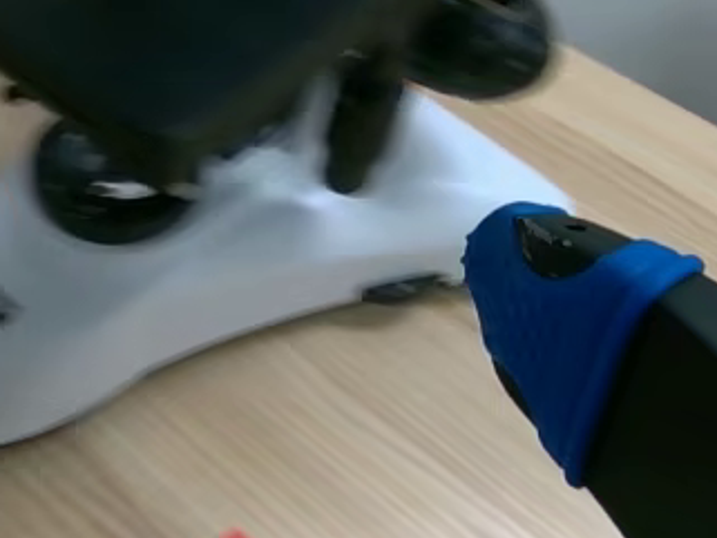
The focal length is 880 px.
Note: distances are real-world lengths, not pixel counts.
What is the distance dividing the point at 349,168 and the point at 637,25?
1.265 meters

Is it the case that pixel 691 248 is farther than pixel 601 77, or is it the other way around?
pixel 601 77

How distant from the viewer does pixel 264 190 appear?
341mm

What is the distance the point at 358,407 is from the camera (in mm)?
374

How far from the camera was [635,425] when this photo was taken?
10.0 cm

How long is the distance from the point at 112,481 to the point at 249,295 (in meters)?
0.088

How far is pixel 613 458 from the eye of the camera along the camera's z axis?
0.342 feet

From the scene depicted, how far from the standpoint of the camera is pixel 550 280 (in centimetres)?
11.0

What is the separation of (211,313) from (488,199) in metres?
0.136

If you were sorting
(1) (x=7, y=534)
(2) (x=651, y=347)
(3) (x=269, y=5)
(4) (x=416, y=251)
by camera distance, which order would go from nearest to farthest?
(2) (x=651, y=347) < (3) (x=269, y=5) < (1) (x=7, y=534) < (4) (x=416, y=251)

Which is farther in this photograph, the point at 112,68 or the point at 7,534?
the point at 7,534

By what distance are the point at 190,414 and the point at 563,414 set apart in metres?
0.263

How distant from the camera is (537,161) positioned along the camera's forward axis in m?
0.500

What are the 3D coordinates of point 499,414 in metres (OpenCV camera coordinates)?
(0.058, 0.061, 0.389)

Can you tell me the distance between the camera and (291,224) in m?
0.345

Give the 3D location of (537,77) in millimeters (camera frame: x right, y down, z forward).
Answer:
(65, -72, 332)

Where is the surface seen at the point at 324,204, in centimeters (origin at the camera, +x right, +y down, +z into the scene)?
(-1.4, -2.6, 35.4)

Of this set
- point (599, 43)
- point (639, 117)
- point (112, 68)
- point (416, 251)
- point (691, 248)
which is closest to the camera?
point (112, 68)

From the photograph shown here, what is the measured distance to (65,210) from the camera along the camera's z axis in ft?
0.979

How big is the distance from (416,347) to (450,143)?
9.2 centimetres

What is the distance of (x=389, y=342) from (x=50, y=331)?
15.9 centimetres

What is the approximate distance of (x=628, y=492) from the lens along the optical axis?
0.332 ft
